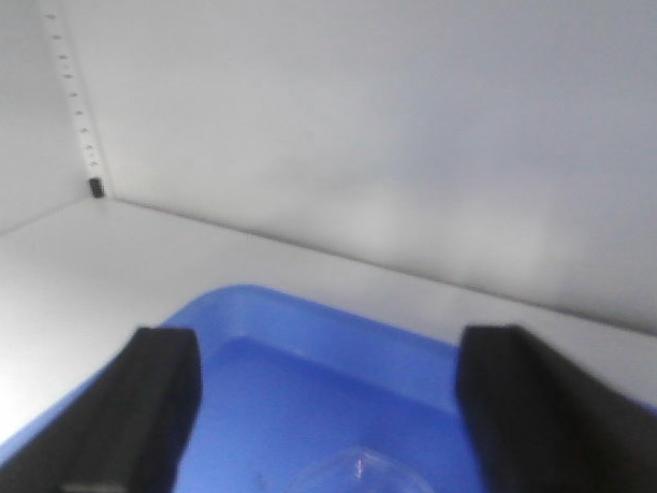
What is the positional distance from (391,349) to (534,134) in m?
0.17

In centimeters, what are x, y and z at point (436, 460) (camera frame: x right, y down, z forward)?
(5.6, 11.2, 28.5)

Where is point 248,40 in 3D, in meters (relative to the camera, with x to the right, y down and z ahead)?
(-0.066, -0.170, 0.431)

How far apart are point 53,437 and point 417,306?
1.125ft

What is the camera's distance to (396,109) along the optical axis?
39.3 centimetres

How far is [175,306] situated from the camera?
425mm

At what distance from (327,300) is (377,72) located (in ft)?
0.58

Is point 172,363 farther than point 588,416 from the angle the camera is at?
Yes

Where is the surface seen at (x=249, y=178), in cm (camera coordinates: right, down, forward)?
(-7.5, -6.4, 50.0)

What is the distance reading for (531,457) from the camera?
0.244ft

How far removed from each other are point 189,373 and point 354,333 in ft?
0.79

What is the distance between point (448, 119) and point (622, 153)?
0.11 m

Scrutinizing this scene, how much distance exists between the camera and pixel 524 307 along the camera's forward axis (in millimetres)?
396

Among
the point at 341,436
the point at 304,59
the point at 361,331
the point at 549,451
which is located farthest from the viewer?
the point at 304,59

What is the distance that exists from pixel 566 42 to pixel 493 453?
0.997ft

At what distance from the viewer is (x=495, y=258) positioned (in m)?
0.41

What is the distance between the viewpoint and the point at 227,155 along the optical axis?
0.50m

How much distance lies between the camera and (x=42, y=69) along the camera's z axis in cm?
54.7

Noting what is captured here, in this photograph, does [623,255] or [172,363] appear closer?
[172,363]

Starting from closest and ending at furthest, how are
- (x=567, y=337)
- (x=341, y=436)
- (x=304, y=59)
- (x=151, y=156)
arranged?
(x=341, y=436) < (x=567, y=337) < (x=304, y=59) < (x=151, y=156)

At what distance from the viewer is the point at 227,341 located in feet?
1.22

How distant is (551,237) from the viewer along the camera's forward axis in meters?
0.38

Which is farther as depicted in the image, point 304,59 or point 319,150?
point 319,150
